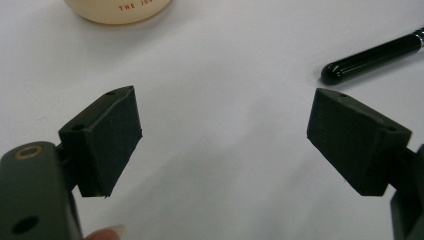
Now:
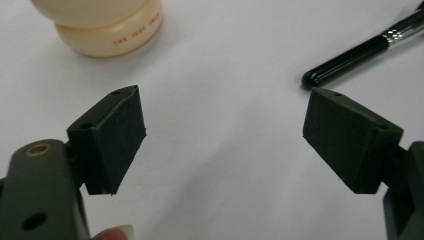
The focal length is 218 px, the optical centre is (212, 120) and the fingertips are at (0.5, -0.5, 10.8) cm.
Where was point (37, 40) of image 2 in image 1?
out of view
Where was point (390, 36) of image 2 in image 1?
[423, 37]
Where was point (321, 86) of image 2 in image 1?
[343, 81]
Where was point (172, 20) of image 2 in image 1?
out of view
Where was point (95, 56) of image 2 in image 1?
[98, 22]
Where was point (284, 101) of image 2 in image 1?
[300, 93]
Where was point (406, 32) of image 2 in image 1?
out of view
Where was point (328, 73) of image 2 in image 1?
[352, 68]
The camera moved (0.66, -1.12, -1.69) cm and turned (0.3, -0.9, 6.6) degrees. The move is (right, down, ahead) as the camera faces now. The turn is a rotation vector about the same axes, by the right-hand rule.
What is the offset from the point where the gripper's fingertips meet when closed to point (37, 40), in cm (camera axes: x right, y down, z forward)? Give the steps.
Same point in image 1: out of view, so can't triangulate
Estimated depth: about 22.9 cm
Right of the camera: about -18.6 cm
Down from the camera: about -8.5 cm
Offset = (right, down, depth) - fingertips = (-18.6, -8.5, 22.9) - (0.5, -0.5, 10.8) = (-19.1, -8.0, 12.1) cm
Is that point where the fingertips would close? no
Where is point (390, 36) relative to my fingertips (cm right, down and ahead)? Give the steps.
Same point in image 1: (423, 37)
Lens distortion: small
Corrected for the turn = (423, 37) rotated by (-0.3, 0.9, -6.6) degrees = (418, 13)
Disparity in x = 418 - 390 = 28 px
Pixels from centre = 418 - 212 = 206 px
Depth = (focal length * move right - pixels from centre * move ahead) / disparity = (218 * 0.66 - 206 * (-1.69)) / 28 = (143.88 - (-348.14)) / 28 = 492.02 / 28 = 17.6 cm
Right of the camera: about 14.6 cm
Down from the camera: about -6.8 cm
Offset = (right, down, depth) - fingertips = (14.6, -6.8, 17.6) - (0.5, -0.5, 10.8) = (14.1, -6.3, 6.8) cm
Is that point where the fingertips would close? no
